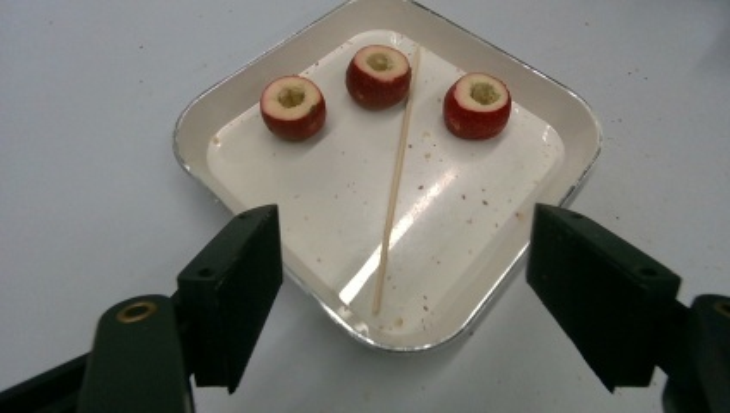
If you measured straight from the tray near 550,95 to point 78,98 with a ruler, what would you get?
~24.0 centimeters
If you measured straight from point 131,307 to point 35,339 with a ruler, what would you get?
~11.5 centimeters
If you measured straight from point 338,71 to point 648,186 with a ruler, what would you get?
~16.3 centimeters
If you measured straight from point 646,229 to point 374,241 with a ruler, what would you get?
~12.0 centimeters
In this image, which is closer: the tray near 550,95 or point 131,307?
point 131,307
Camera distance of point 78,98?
~19.3 centimeters
